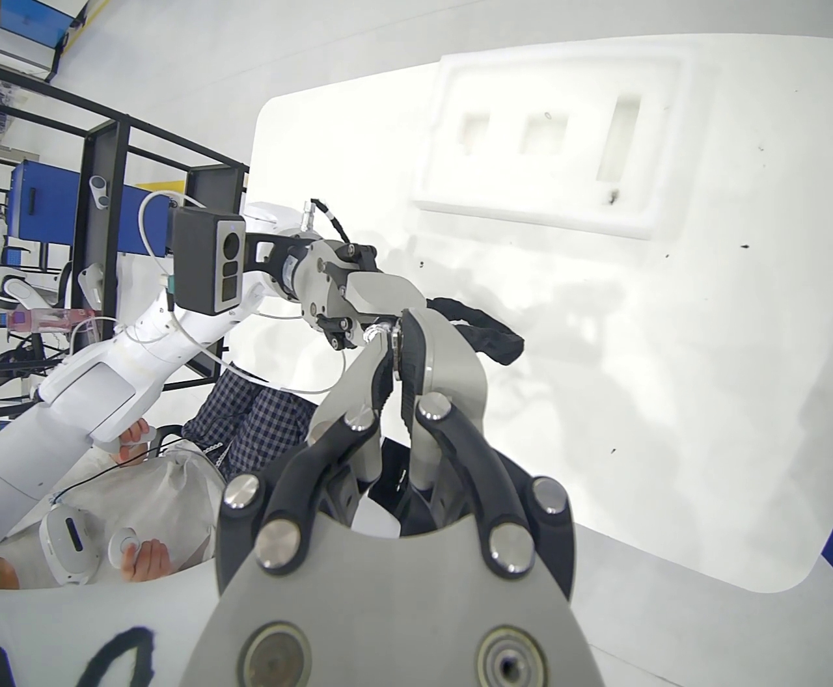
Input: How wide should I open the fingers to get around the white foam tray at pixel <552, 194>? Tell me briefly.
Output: The breadth of the white foam tray at pixel <552, 194> is about 29.5 cm.
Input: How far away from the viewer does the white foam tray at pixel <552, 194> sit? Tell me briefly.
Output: Looking through the camera, the white foam tray at pixel <552, 194> is about 36.2 cm away.
